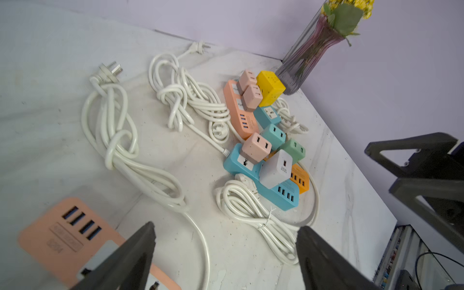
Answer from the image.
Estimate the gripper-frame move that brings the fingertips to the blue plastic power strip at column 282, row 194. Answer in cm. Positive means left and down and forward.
[-10.3, 13.5, 17.2]
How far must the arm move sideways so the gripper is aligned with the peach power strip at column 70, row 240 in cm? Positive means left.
15.5
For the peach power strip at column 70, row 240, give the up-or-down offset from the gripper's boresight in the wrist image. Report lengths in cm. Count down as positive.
6.3
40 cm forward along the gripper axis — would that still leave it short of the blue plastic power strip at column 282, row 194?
no
